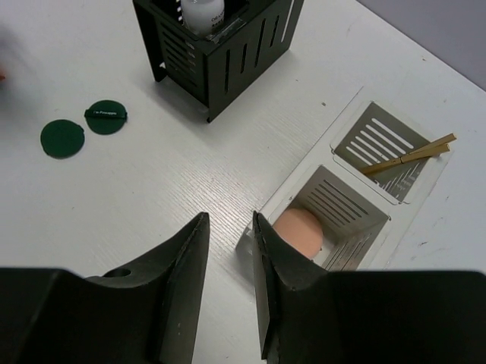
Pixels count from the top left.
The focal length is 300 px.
Moving the white organizer at [365, 214] over to the black box at [216, 68] requires a horizontal shift in the frame to the left.
Horizontally in the image, the dark green disc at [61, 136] is, relative to the black box at [216, 68], to the left.
Looking at the image, the black box at [216, 68] is positioned relative to the dark green disc in this vertical direction: up.
The vertical direction in the picture that takes the dark green disc to the white organizer at [365, 214] is down.
